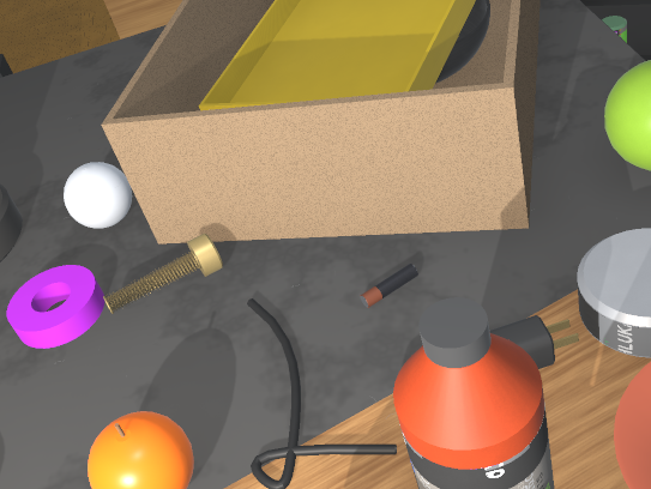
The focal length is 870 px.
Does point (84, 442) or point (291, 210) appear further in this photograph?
point (291, 210)

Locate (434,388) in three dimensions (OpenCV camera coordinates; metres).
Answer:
(0.048, 0.064, 0.386)

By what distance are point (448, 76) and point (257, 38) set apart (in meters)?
0.18

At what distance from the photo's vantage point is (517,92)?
0.58m

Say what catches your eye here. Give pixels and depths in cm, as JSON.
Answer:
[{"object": "battery", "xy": [389, 285], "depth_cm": 60.8}, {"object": "tray", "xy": [354, 31], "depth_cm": 78.7}, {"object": "bottle", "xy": [475, 426], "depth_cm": 38.1}]

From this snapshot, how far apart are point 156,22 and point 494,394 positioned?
135.0 cm

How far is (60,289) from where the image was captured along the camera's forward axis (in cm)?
68.8

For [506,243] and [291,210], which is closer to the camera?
[506,243]

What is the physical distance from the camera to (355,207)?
0.65 metres

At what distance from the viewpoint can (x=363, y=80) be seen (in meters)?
0.72

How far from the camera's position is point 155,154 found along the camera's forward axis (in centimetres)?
65.4

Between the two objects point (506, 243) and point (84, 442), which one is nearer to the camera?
point (84, 442)

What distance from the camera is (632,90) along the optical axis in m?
0.61

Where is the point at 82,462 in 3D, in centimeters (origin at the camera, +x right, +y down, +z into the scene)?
(-15.8, 14.1, 56.6)

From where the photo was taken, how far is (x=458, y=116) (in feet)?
1.90

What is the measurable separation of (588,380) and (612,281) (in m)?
0.06

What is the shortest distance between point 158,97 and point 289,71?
12.6 centimetres

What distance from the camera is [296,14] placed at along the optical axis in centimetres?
84.7
